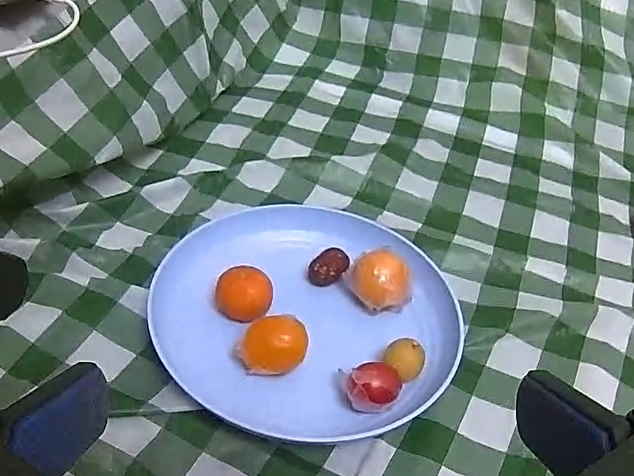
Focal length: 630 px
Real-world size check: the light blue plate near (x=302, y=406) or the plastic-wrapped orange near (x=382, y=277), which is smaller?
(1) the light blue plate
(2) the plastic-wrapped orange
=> 2
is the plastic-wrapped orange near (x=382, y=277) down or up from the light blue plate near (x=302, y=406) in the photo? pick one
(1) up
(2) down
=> 1
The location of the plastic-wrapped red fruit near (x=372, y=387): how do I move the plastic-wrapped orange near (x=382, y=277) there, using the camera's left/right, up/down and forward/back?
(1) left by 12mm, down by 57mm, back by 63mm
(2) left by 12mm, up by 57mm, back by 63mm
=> 1
